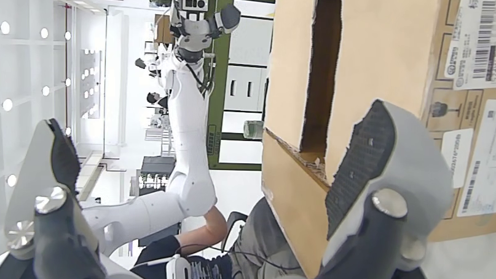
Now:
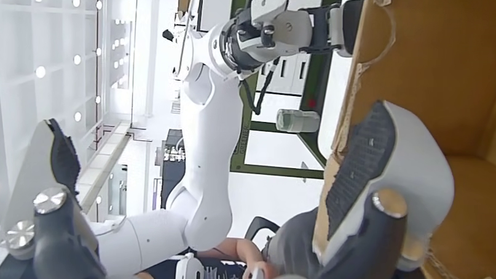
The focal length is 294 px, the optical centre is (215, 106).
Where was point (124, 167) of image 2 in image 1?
[97, 199]
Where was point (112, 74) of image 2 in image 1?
[82, 104]
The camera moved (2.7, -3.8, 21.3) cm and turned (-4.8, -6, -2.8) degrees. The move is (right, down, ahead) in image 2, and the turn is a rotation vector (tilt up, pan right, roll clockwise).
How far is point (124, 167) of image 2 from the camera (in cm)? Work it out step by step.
Same point in image 1: (97, 199)
Lens distortion: small
Corrected for the turn = (97, 199) rotated by (4.8, 6, 2.8) degrees = (130, 165)
Shift in x = 130 - 124 = 6 px, too small to triangulate
Depth by eye ~ 665.4 cm
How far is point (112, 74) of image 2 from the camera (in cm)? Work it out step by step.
Same point in image 1: (82, 104)
Lens distortion: small
Corrected for the turn = (82, 104) rotated by (4.8, 6, 2.8) degrees = (118, 74)
Shift in x = 118 - 112 = 6 px, too small to triangulate
Depth by eye ~ 694.9 cm
